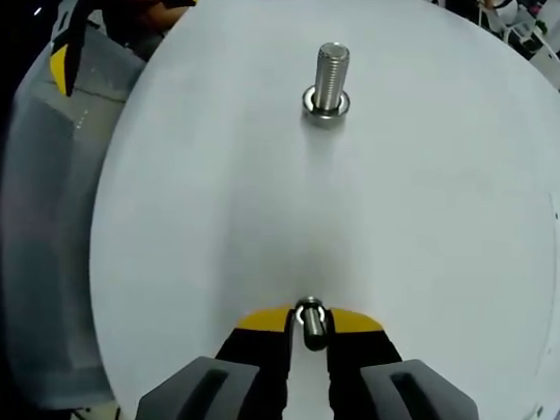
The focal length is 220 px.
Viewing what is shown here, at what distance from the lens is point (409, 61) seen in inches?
6.88

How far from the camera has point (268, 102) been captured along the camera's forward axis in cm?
17.1

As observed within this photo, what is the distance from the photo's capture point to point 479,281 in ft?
0.40

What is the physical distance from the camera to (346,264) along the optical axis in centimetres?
13.8

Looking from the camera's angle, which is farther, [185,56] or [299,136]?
[185,56]

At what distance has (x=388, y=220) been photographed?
0.464ft

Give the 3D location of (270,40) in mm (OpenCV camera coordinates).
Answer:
(-16, -188, 193)

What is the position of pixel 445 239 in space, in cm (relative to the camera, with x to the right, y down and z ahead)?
(12.6, 2.2, 13.4)

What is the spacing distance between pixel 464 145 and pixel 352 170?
126 millimetres

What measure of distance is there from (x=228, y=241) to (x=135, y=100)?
0.21 m

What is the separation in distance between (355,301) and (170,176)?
6.62 inches

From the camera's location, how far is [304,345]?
0.420ft

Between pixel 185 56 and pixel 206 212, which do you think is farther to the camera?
pixel 185 56

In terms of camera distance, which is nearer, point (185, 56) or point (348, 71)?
point (348, 71)

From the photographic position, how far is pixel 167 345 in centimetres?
13.5

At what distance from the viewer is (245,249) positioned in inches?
5.75

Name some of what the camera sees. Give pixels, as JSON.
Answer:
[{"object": "small bolt", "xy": [312, 324]}]

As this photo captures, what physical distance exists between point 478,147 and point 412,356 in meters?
0.20
